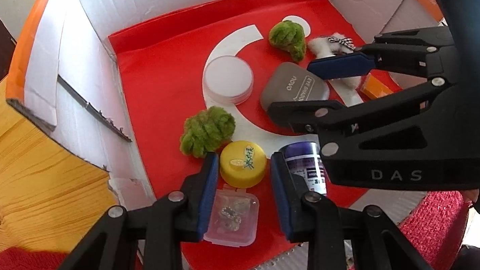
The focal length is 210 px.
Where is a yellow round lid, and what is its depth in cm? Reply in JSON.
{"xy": [243, 161], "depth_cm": 11.6}
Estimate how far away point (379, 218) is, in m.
0.06
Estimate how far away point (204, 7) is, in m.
0.17
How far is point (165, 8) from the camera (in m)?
0.15
